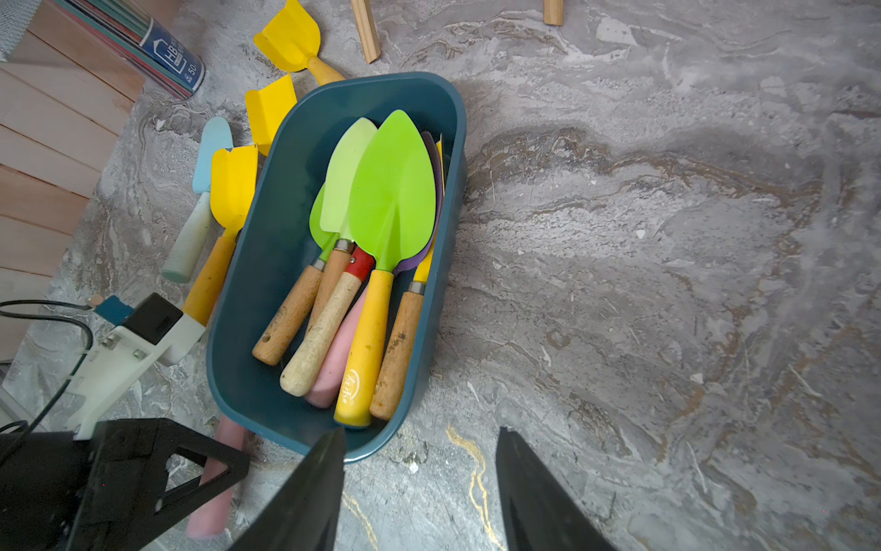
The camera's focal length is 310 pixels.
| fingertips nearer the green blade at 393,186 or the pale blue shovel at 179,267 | the green blade |
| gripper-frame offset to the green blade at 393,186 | left: 2.5 cm, then up: 3.6 cm, then forward: 17.9 cm |
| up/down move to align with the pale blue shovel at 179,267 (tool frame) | down: 4.7 cm |
